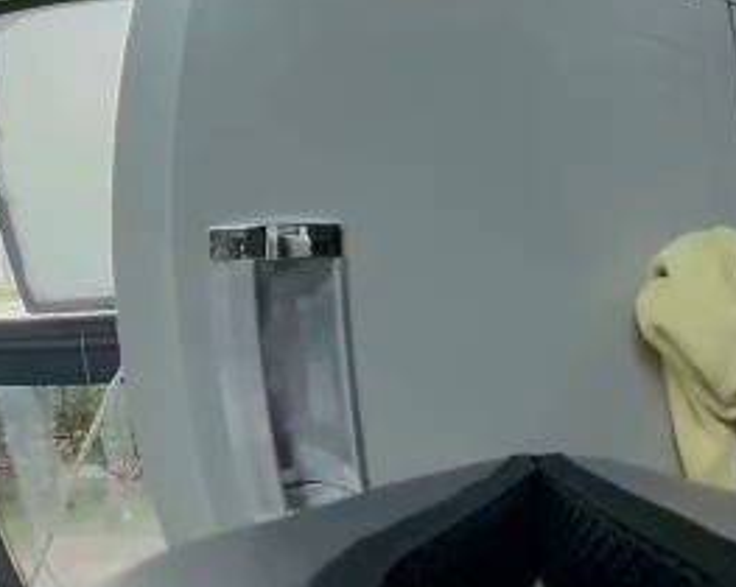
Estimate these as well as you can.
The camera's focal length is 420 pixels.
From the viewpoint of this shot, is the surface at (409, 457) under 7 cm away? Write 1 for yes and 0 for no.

0

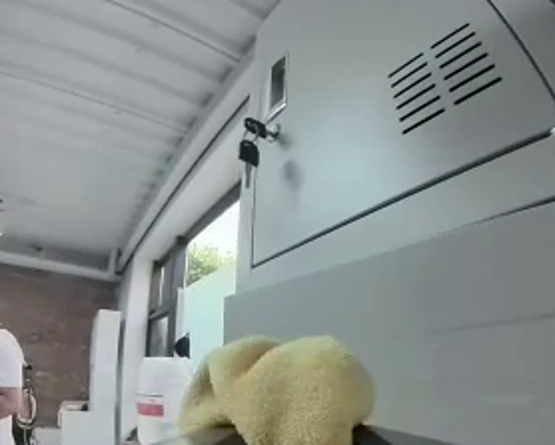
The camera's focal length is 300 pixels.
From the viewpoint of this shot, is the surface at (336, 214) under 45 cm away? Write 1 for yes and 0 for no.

1

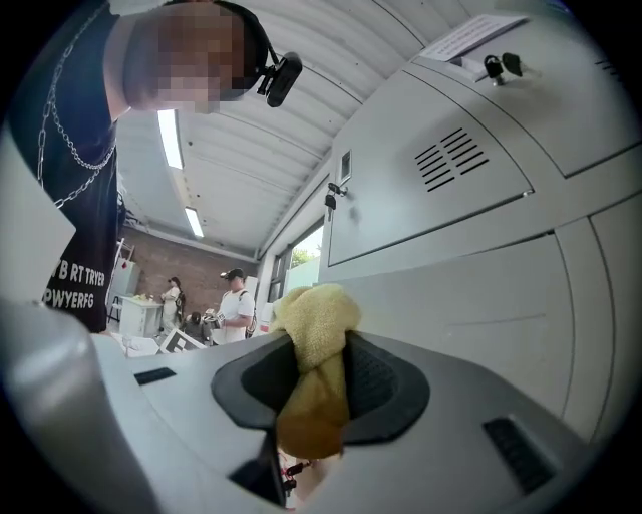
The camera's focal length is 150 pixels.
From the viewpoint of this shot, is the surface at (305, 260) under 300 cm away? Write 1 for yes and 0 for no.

1

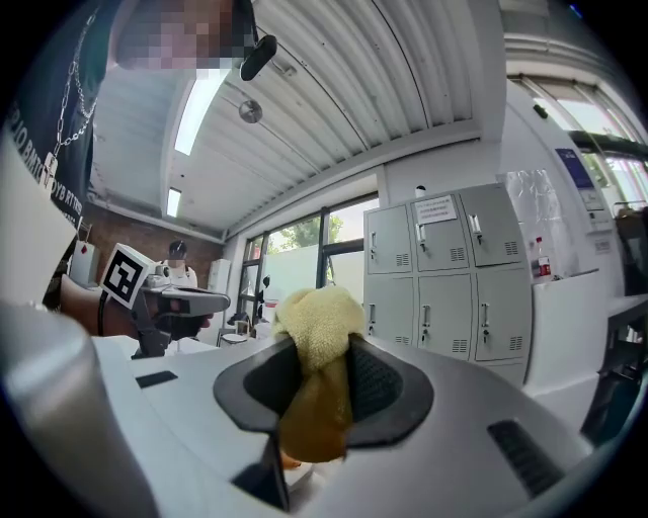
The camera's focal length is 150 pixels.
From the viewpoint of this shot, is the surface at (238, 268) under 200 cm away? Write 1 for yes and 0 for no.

0

